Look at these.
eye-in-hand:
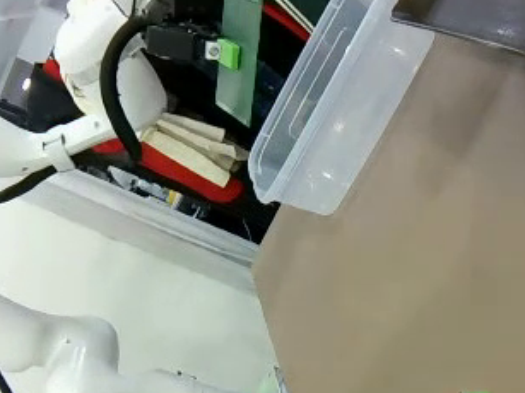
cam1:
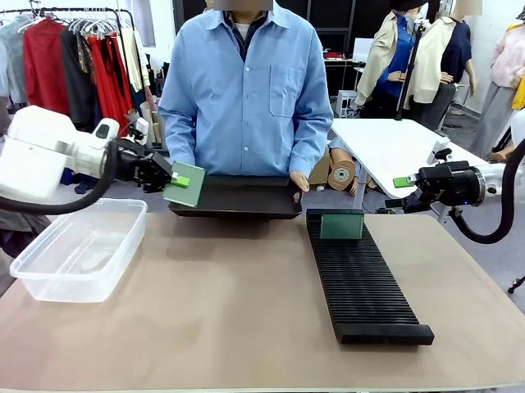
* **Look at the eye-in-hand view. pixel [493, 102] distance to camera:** 0.58 m.
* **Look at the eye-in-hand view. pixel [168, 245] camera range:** 2.06 m.
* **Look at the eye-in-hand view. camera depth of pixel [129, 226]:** 2.04 m.
